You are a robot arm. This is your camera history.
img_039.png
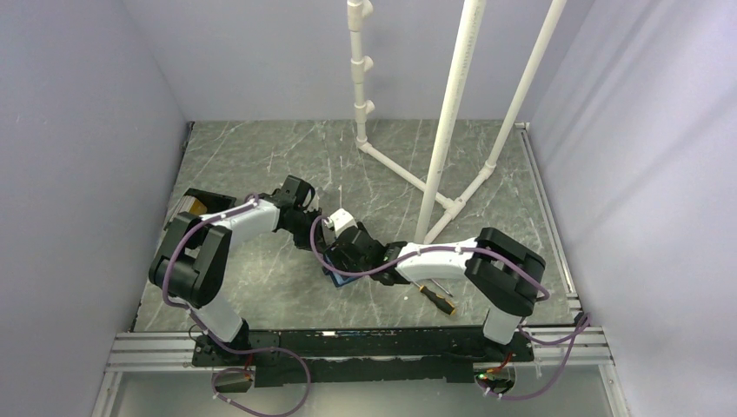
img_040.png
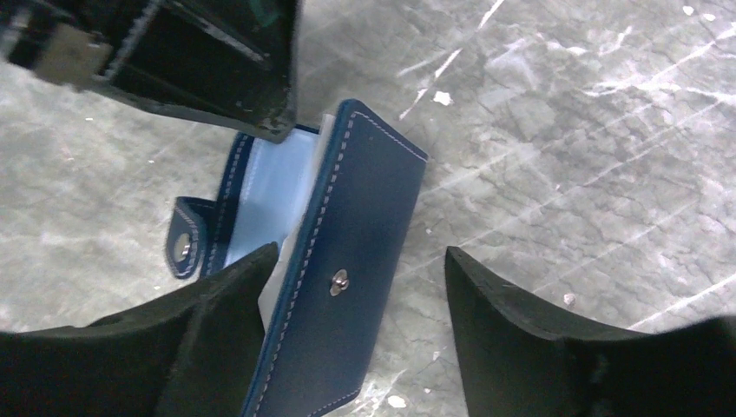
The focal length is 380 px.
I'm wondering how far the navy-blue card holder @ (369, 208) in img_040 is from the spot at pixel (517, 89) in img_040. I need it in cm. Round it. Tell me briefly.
10 cm or so.
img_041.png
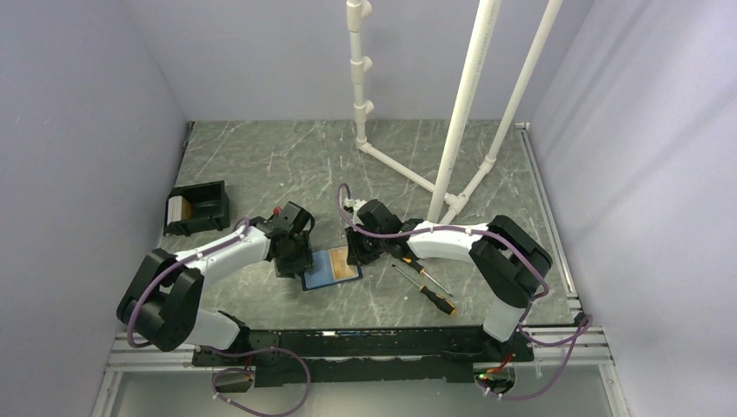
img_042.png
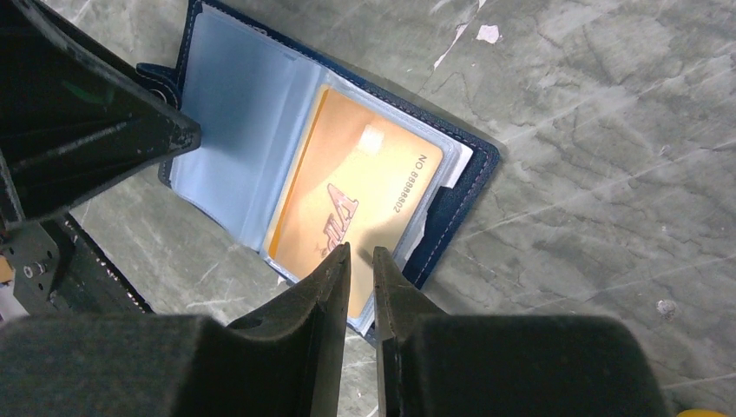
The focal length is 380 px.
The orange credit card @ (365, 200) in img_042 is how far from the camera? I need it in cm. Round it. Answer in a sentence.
I'd say 15 cm.
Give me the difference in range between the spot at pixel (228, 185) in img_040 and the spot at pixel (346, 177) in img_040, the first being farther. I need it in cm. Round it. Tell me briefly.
Roughly 4 cm farther from the camera.
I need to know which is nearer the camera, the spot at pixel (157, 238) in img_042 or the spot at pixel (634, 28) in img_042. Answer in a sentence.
It looks like the spot at pixel (634, 28) in img_042 is nearer.
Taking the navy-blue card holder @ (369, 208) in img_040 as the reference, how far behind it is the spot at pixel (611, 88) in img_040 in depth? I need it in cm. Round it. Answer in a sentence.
The spot at pixel (611, 88) in img_040 is 4 cm farther back.
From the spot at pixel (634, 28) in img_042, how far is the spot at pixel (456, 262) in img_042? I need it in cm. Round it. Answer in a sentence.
I'd say 10 cm.
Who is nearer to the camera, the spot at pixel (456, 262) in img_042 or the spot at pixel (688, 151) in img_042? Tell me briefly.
The spot at pixel (688, 151) in img_042.
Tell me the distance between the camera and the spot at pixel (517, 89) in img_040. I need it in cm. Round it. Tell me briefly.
Maybe 17 cm.
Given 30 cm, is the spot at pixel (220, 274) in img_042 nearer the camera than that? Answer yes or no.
Yes.
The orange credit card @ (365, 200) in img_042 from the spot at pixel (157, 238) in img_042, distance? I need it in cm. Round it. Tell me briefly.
Looks like 16 cm.
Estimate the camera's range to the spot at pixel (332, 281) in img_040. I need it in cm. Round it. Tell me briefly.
Around 12 cm.
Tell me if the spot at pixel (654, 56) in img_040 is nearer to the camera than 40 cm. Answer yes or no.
Yes.
